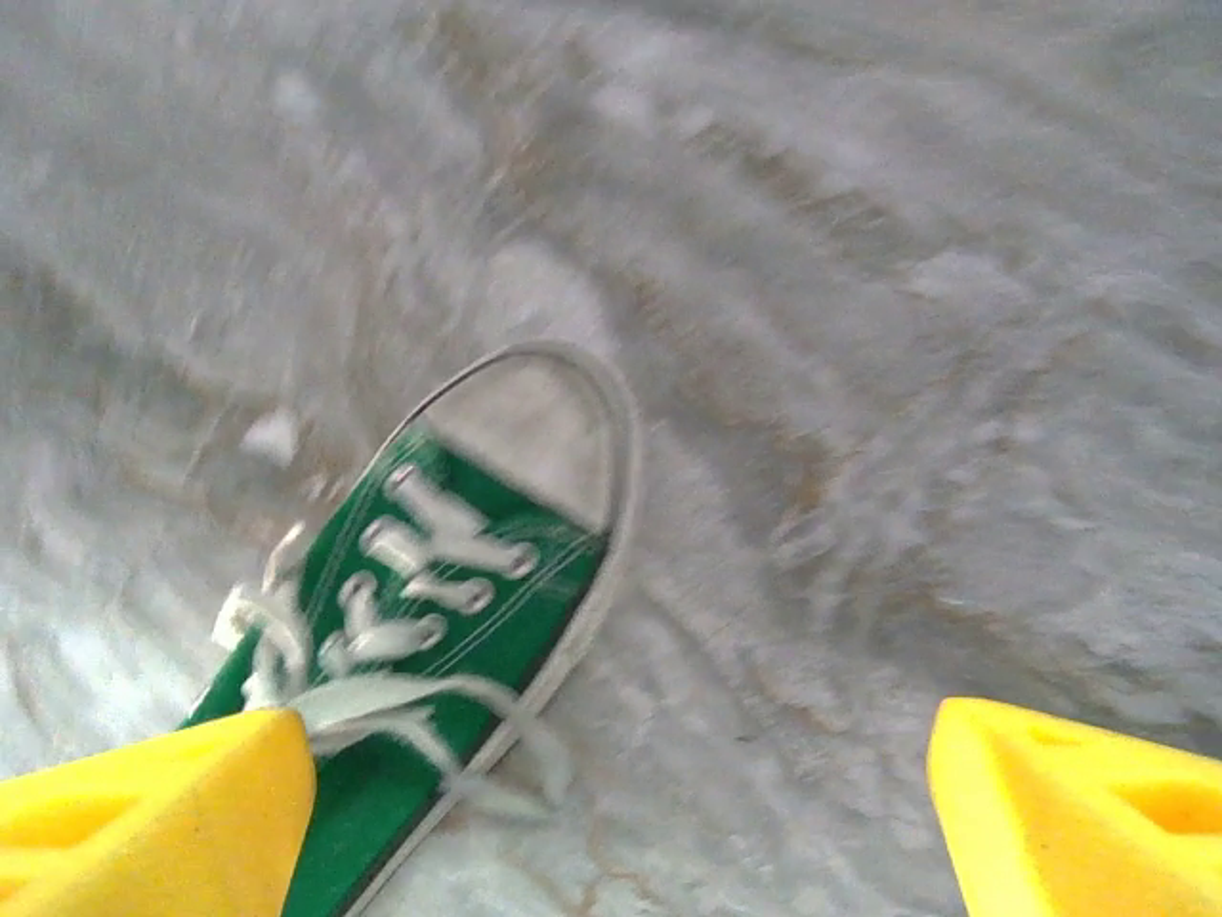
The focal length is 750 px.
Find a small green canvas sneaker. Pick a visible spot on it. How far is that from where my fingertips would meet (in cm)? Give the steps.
Where the fingertips would meet: at (621, 741), depth ~ 9.3 cm
Small green canvas sneaker: at (417, 625), depth ~ 21.2 cm
Ahead = object depth - fingertip depth = 21.2 - 9.3 = 11.9 cm
Right of the fingertips ~ -5.7 cm
Down from the fingertips ~ 1.2 cm
Total distance = sqrt(ahead**2 + right**2 + down**2) = sqrt(11.9**2 + (-5.7)**2 + 1.2**2) = 13.2 cm
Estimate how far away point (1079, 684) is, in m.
0.25
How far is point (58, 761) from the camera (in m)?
0.23
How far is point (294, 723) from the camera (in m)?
0.09
